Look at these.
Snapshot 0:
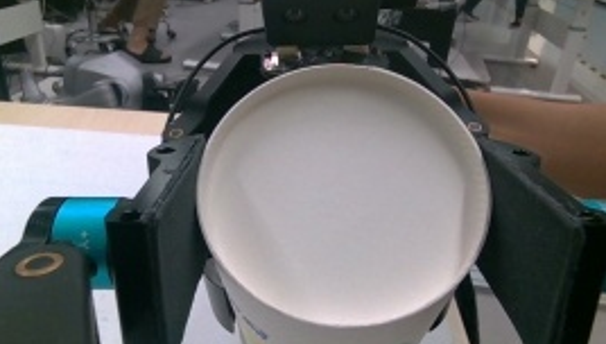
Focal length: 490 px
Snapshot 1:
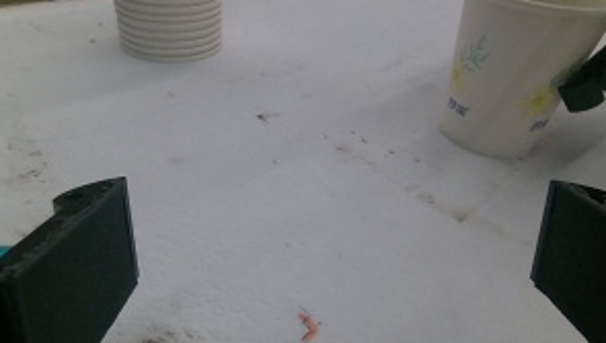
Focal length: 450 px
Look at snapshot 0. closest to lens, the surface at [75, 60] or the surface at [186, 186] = surface at [186, 186]
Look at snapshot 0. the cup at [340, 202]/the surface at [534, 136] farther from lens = surface at [534, 136]
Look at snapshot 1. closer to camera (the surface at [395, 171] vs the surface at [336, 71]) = surface at [395, 171]
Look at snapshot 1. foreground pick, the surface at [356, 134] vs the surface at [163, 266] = surface at [163, 266]
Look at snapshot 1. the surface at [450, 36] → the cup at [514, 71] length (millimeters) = 205
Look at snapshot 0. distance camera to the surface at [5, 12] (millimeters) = 2205
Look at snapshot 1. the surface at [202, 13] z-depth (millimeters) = 298
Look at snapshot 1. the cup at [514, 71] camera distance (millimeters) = 217
